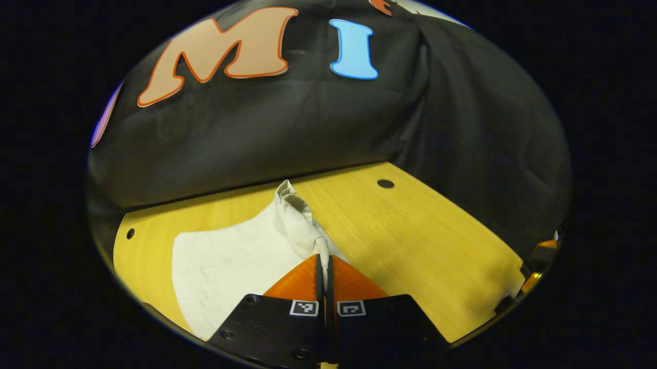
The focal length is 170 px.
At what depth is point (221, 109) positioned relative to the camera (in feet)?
0.657

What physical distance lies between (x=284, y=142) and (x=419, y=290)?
38.7 cm

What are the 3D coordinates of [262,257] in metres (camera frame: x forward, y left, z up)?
(0.213, 0.098, -0.119)

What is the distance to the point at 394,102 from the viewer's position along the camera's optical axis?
1.241ft

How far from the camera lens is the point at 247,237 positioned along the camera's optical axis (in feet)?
0.787

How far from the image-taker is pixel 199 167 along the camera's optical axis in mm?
238

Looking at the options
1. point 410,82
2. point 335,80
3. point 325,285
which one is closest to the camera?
point 325,285

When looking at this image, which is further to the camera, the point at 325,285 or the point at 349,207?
the point at 349,207

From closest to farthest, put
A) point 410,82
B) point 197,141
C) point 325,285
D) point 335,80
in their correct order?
point 325,285 → point 197,141 → point 335,80 → point 410,82

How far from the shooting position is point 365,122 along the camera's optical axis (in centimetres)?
37.4

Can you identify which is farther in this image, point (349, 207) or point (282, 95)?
point (349, 207)

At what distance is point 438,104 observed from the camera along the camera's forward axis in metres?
0.463

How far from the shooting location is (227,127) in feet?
0.734

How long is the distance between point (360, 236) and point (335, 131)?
0.255 metres

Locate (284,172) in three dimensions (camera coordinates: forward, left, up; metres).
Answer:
(0.348, 0.094, 0.037)

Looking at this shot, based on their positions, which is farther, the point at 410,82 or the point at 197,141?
the point at 410,82

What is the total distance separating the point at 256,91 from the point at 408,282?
0.441 meters

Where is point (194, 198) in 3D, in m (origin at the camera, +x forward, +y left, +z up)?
(0.305, 0.326, -0.031)

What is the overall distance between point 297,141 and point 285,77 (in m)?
0.149

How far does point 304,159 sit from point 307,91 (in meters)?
0.162

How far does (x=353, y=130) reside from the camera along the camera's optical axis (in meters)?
0.371

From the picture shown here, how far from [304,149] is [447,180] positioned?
0.647m

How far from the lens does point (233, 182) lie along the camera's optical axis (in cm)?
30.3
